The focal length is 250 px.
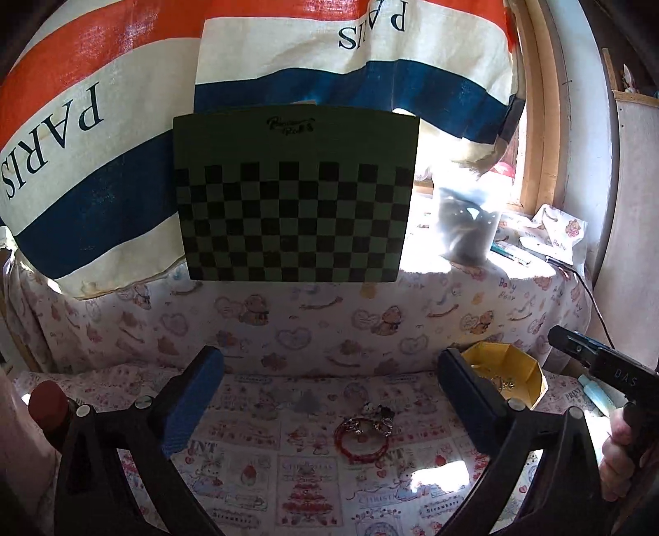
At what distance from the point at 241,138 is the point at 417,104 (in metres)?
0.185

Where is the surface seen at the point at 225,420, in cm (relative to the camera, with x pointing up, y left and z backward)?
(-14.5, 10.2, -20.7)

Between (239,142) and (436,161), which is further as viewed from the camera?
(436,161)

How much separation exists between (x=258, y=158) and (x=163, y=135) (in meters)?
0.076

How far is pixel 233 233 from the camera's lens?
6.78 inches

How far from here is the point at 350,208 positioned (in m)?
0.169

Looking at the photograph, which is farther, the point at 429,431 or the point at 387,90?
the point at 429,431

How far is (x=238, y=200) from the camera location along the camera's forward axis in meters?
0.160

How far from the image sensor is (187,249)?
174 millimetres

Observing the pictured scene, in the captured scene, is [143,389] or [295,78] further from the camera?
[143,389]

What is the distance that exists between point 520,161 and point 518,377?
378 mm

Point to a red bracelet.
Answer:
(361,440)

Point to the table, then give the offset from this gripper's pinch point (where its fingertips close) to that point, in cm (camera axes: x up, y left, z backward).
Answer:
[313,491], offset (-14.5, 1.2, -2.3)

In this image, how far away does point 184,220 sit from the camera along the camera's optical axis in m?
0.163

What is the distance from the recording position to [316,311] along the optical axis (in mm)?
235

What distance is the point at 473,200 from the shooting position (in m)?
0.210

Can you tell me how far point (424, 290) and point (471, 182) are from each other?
11.5 cm

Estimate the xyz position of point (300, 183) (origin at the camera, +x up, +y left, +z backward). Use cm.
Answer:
(6.0, 1.8, -15.8)

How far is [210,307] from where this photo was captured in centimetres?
22.4
